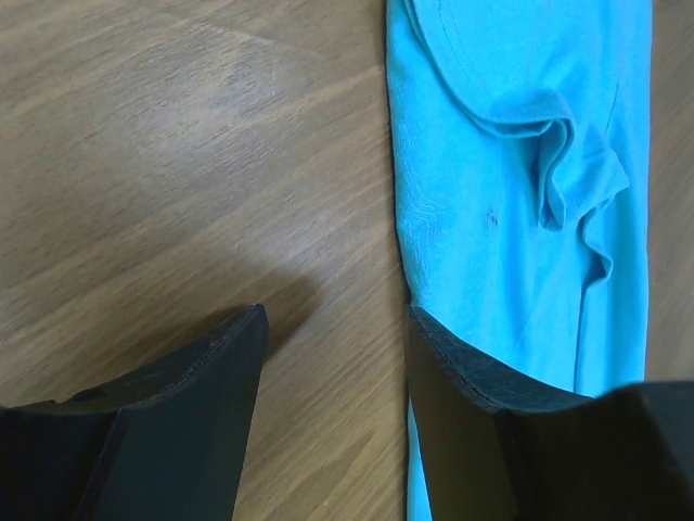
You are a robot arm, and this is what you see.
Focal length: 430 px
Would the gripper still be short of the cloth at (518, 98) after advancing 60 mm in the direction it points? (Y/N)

Y

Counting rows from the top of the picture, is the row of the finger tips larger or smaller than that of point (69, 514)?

The row number is smaller for the finger tips.

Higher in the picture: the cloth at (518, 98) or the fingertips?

In the picture, the cloth at (518, 98) appears higher than the fingertips.

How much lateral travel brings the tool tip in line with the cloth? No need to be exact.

The side-to-side move that centers the gripper on the cloth is 88 mm right.

